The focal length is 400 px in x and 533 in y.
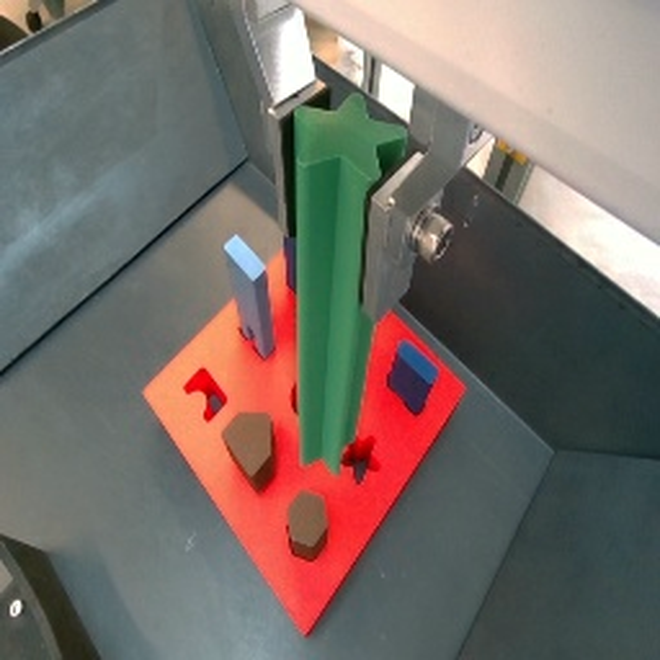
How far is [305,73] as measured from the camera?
0.139 meters

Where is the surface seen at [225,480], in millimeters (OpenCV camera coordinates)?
(-88, 103, 365)

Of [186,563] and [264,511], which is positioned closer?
[264,511]

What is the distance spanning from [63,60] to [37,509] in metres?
0.384

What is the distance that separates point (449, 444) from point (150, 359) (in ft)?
1.134

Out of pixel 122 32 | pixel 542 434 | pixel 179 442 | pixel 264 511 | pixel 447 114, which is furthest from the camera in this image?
pixel 122 32

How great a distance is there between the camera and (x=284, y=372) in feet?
1.340

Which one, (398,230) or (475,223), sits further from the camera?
(475,223)

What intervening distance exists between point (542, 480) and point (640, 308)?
0.161 metres

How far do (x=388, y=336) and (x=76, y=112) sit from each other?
16.71 inches

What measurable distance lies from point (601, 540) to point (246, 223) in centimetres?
47.2

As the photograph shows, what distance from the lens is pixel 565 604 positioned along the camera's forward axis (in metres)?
0.327

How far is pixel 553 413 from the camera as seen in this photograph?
0.417m

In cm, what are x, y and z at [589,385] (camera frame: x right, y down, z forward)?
(25.3, 4.0, 37.8)

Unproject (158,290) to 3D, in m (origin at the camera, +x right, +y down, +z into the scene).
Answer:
(-0.207, -0.038, 0.505)

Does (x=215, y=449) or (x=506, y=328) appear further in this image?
(x=506, y=328)

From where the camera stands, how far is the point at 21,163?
0.457 m

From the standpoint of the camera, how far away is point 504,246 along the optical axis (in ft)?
1.277

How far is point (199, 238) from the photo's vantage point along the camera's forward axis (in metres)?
0.539

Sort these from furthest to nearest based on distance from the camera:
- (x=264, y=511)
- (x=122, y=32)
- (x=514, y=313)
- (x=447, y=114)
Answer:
1. (x=122, y=32)
2. (x=514, y=313)
3. (x=264, y=511)
4. (x=447, y=114)

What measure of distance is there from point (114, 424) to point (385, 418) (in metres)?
0.291

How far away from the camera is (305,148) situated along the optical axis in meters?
0.128

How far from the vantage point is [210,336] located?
0.423 meters
